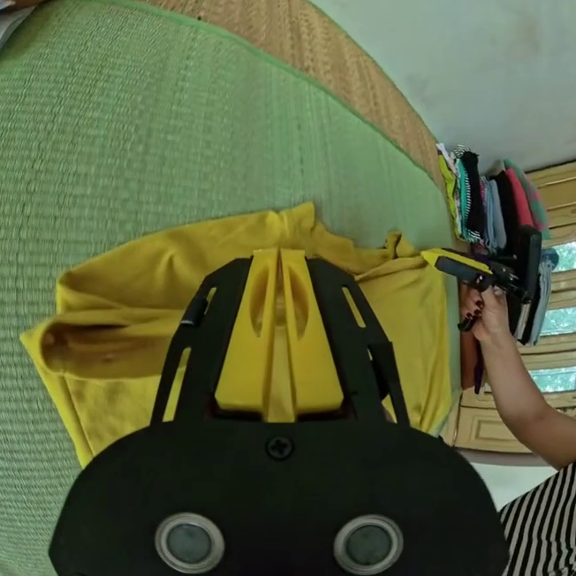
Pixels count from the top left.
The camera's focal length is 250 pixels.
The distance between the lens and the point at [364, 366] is 73 mm.
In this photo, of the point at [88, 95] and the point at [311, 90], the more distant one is the point at [311, 90].
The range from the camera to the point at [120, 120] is 106 mm.
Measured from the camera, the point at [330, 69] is 258 mm away.
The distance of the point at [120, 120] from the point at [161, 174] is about 45 mm.
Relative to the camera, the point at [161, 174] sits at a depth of 127 mm.
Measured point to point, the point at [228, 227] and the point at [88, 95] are 128 mm apart.
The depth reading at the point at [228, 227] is 156 mm.
